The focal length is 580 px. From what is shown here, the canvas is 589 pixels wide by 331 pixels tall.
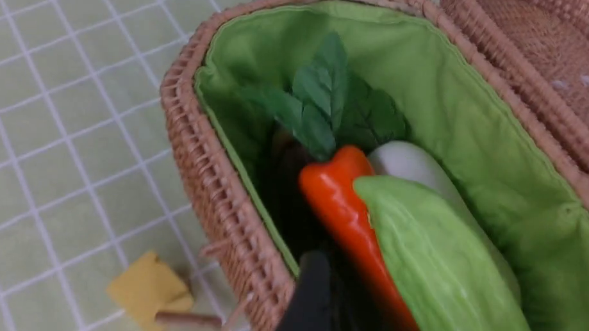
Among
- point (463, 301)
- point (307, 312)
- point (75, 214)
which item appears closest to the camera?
point (307, 312)

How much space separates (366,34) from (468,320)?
0.532 feet

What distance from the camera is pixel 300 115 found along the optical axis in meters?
0.308

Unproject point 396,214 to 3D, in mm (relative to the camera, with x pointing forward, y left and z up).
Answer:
(279, -48, -23)

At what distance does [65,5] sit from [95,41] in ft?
0.175

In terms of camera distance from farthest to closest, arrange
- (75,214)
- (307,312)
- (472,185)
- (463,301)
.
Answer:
(75,214), (472,185), (463,301), (307,312)

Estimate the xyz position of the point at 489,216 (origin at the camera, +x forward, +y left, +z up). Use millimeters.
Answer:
(323, -106, -28)

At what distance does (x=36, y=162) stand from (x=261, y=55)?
0.209 m

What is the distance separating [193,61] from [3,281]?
20.8 centimetres

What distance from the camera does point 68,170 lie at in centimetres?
42.1

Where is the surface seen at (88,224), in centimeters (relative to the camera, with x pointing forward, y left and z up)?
(40.0, 14.3, -4.1)

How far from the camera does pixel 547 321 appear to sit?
29.5 cm

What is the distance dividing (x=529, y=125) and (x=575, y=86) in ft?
0.371

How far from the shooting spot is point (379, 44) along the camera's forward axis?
333mm

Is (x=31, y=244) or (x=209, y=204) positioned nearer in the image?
(x=209, y=204)

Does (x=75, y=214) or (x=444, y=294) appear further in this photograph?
(x=75, y=214)

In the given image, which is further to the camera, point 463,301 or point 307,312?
point 463,301

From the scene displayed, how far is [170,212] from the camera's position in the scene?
1.330 ft

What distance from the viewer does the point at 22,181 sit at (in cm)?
41.6

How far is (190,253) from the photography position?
391 mm

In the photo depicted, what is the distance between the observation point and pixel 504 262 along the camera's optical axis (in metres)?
0.310

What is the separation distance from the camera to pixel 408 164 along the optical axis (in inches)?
12.97
